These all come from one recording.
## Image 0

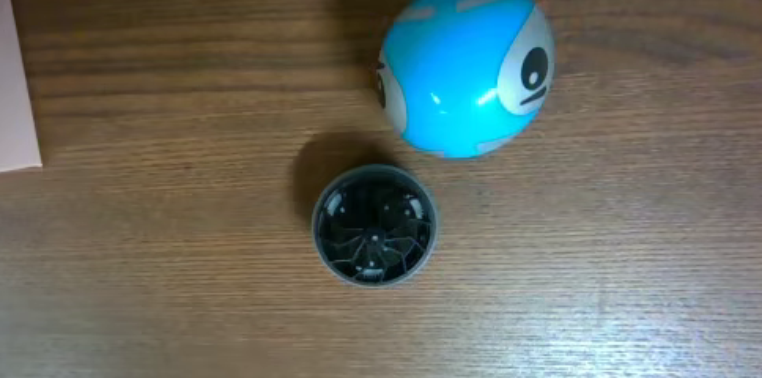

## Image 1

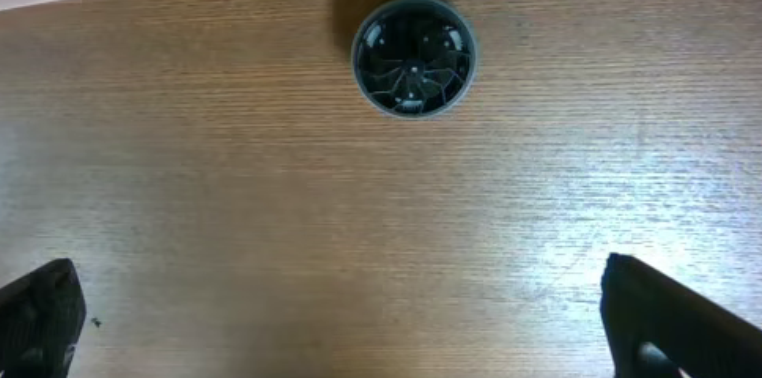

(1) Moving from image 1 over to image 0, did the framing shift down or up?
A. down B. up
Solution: B
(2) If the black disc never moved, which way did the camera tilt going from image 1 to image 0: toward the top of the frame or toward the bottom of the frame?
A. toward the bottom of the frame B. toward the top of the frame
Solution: B
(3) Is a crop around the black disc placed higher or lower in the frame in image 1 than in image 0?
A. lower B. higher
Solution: B
